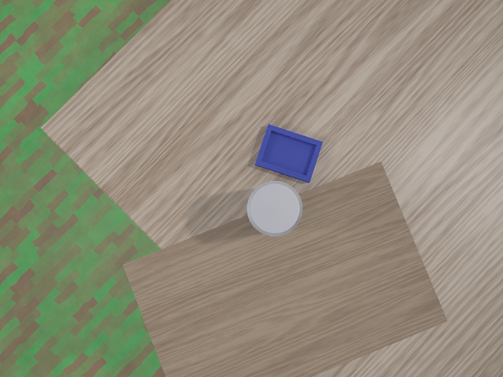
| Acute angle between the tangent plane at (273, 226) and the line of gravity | 90 degrees |
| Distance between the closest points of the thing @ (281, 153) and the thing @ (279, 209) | 0.02 meters |
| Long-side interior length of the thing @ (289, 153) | 0.07 meters |
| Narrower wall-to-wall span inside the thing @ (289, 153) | 0.05 meters |
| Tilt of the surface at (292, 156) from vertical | 90 degrees |
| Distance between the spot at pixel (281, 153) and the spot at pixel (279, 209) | 0.14 meters |
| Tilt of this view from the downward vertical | 3 degrees |
